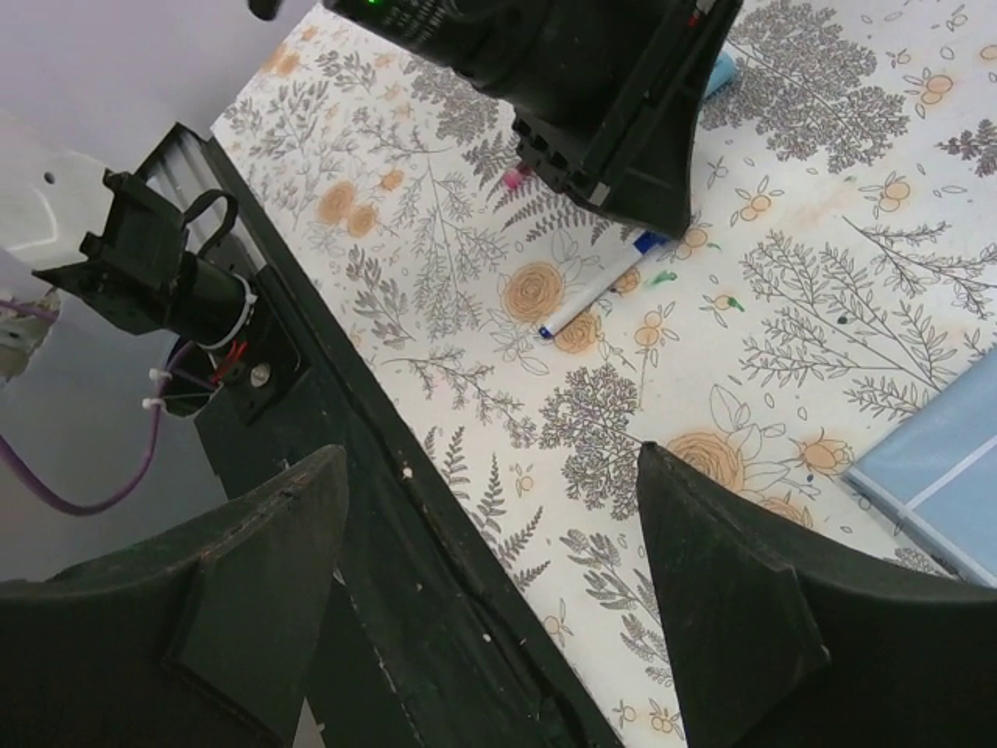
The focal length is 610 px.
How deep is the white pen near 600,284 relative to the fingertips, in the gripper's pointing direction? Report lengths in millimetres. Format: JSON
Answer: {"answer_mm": 184}
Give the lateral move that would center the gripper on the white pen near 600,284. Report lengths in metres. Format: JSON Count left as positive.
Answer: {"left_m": -0.058}
